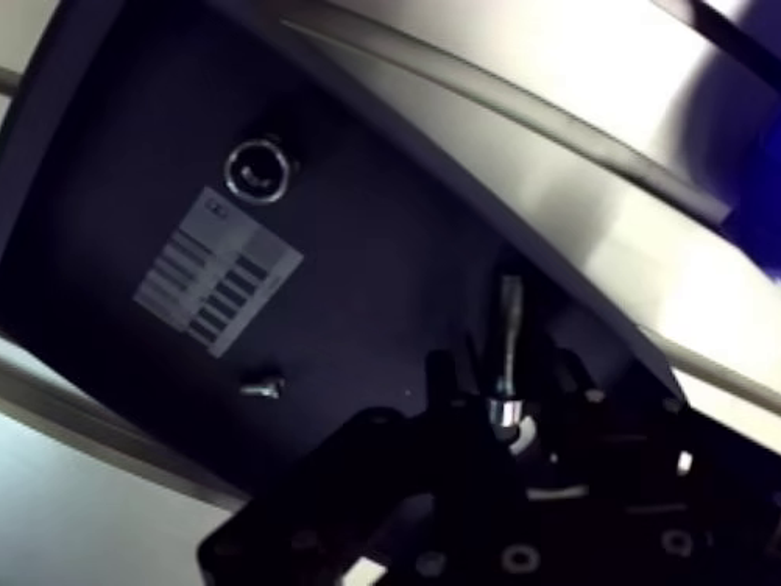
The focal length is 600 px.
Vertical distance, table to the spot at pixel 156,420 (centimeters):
1.7
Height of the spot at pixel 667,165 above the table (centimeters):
0.0
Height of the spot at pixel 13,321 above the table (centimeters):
1.9
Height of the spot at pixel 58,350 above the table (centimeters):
1.7
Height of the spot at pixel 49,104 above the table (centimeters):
2.3
